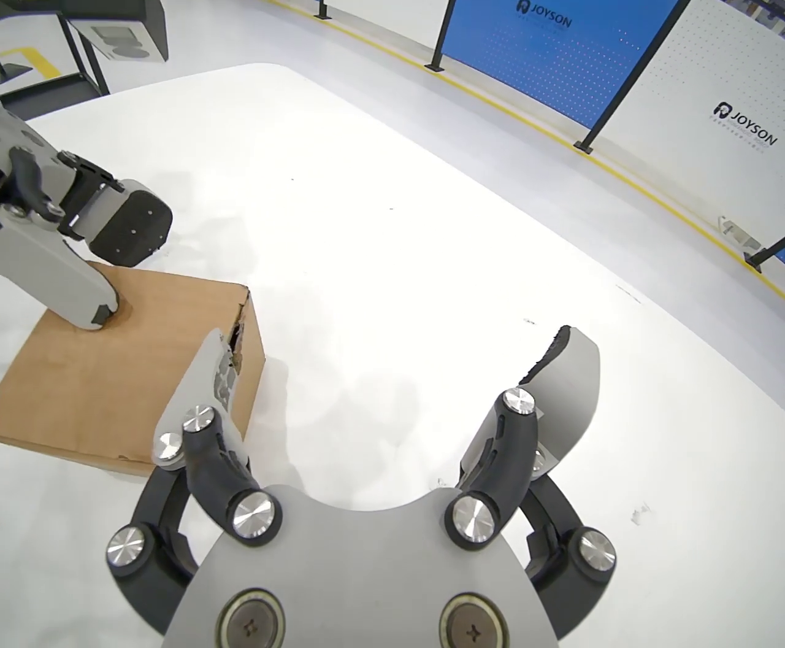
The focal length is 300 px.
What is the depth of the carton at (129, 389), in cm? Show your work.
Real size ≈ 8.5 cm
Edge pixels: (117, 470), (147, 270)
Size in pixels = √((147 − 117)² + (470 − 270)²) = 202 px
Depth = focal length × real size / size in pixels = 300 × 8.5 / 202 = 12.6 cm
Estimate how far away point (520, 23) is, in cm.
180.9
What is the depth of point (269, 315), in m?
0.226
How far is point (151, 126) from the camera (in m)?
0.332
